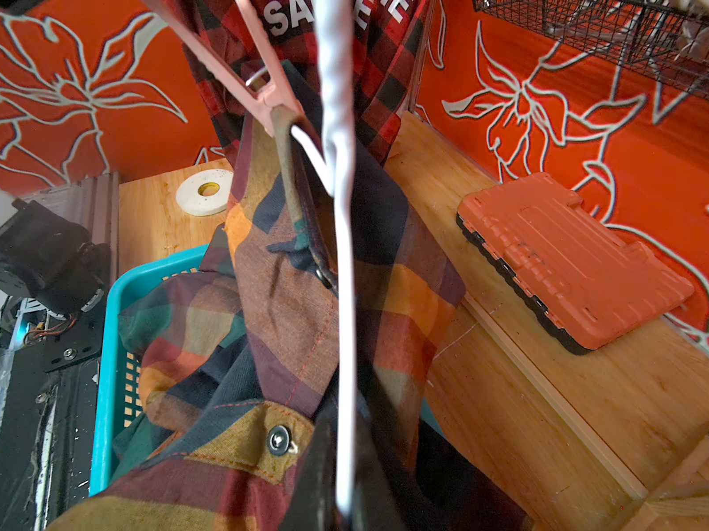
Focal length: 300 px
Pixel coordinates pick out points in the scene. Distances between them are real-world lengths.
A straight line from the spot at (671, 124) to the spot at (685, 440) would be 36 cm long.
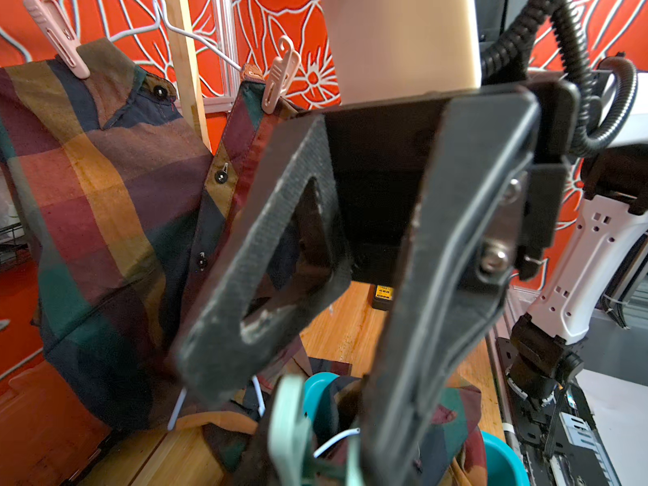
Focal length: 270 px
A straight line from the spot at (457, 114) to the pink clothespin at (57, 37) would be 35 cm long.
